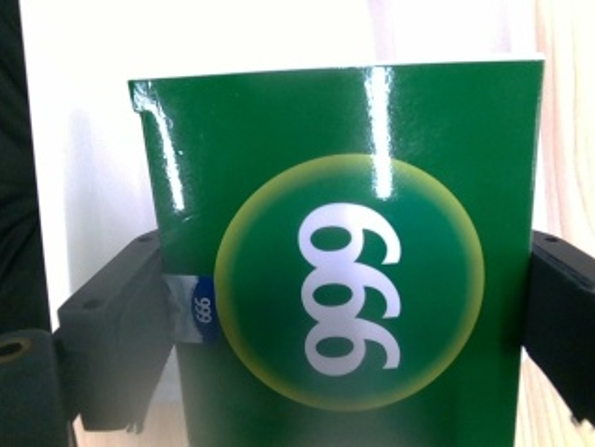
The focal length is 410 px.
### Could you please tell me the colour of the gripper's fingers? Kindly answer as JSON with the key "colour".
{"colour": "black"}

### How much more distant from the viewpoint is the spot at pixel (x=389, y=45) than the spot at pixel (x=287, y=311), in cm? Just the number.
19.1

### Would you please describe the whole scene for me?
A gripper's two fingers are on either side of a glossy package with a round emblem and large digits printed on it. Behind it are a plain white surface and some light wood-grain, with a dark area along the left edge.

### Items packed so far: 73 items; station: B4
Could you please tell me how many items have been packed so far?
73 items

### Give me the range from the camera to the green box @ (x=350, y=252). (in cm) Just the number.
7.8

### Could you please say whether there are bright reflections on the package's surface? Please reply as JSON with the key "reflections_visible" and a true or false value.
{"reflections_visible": true}

